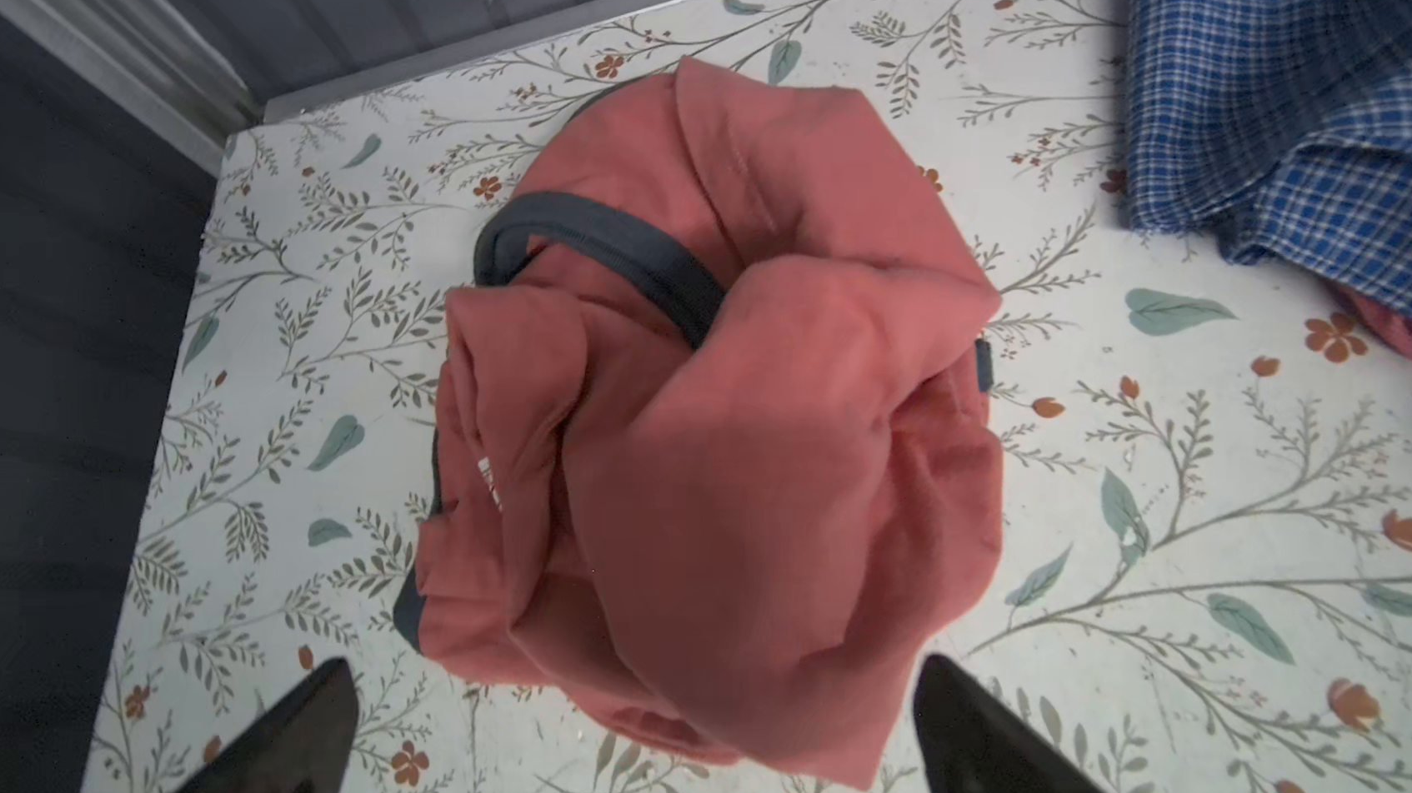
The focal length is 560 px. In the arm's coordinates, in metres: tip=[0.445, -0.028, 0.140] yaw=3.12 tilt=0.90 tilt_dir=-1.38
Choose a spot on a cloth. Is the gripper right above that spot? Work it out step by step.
Cloth: at (708, 541)
Going straight down, the gripper lands at: (678, 671)
Error right in the image ~ 0.009 m
Error up in the image ~ 0.028 m
Image right, in the arm's axes = (cos(yaw), sin(yaw)) = (cos(3.12), sin(3.12)) = (-1.000, 0.022)
Image up, in the arm's axes = (-sin(yaw), cos(yaw)) = (-0.022, -1.000)
Move = error right * image right + error up * image up = 0.009 * (-1.000, 0.022) + 0.028 * (-0.022, -1.000) = (-0.010, -0.028) m
New position = tip + move = (0.445, -0.028) + (-0.010, -0.028) = (0.435, -0.056) m
Length of the move = sqrt((-0.010)**2 + (-0.028)**2) = 0.030 m
Lined up (within 0.02 m)? 0.030 >= 0.02, so no
